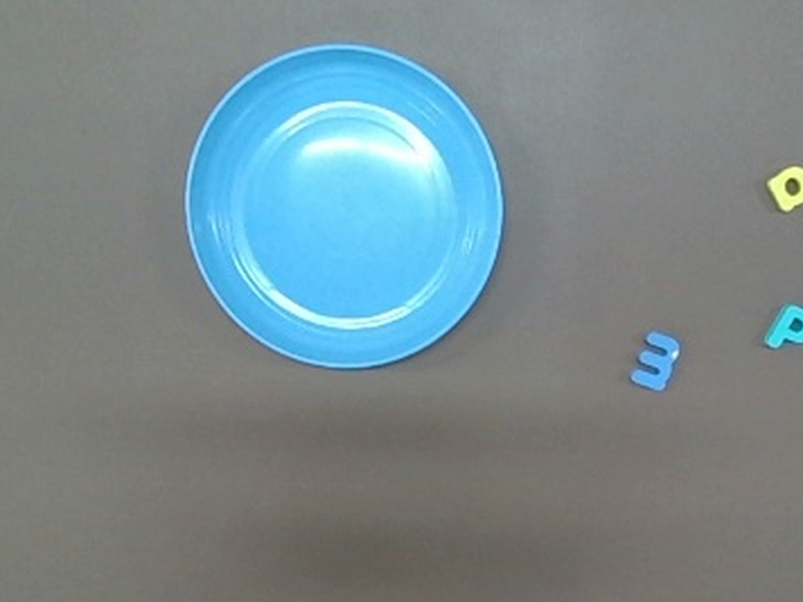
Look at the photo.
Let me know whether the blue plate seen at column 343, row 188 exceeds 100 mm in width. Yep.
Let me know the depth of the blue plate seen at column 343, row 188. The distance between the lens and the blue plate seen at column 343, row 188 is 562 mm.
